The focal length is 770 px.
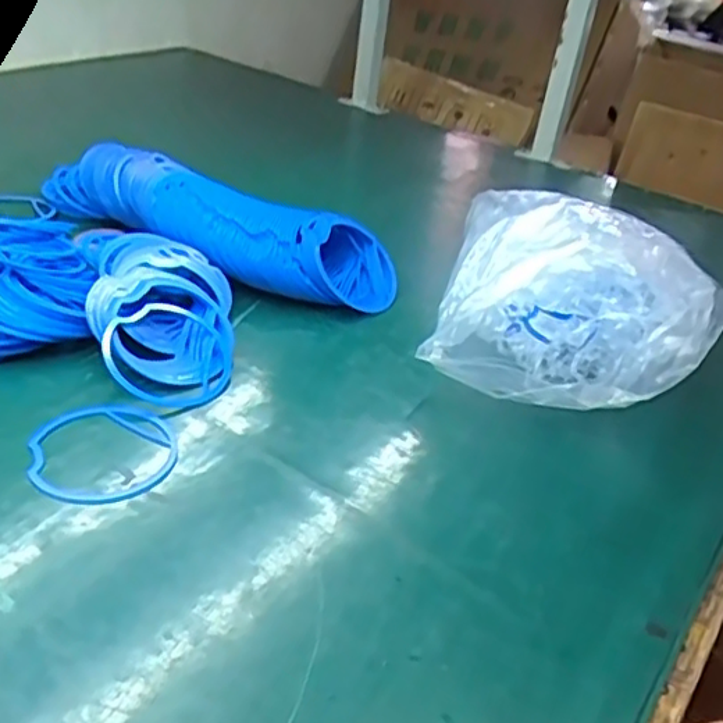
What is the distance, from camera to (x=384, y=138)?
1.266 metres

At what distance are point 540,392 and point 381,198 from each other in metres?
0.827

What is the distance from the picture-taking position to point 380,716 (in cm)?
36.9

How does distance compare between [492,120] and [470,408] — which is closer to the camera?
[470,408]

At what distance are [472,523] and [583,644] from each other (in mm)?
101

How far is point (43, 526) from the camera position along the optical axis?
1.460 feet

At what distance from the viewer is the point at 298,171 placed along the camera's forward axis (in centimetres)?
135.8

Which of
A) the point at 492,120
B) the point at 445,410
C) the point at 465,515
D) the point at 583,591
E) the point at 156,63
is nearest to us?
the point at 583,591

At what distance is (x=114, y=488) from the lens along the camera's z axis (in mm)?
476

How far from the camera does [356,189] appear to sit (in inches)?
52.92

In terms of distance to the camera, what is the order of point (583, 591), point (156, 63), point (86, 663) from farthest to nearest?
point (156, 63) → point (583, 591) → point (86, 663)

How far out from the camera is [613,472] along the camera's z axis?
549mm

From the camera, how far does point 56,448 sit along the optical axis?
0.504 meters

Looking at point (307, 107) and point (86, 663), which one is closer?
point (86, 663)

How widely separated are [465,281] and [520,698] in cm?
35.0

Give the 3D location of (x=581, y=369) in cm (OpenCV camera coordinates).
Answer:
(17.8, 0.6, 62.5)

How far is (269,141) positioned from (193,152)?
0.131m

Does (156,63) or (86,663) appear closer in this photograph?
(86,663)

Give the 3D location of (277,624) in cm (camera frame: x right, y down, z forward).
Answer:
(-4.4, 13.9, 40.8)

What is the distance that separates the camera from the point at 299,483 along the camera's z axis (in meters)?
0.501

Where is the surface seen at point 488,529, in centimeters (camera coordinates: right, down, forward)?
(7.9, 10.4, 48.2)

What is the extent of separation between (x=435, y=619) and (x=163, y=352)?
304mm

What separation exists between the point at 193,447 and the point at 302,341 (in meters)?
0.161
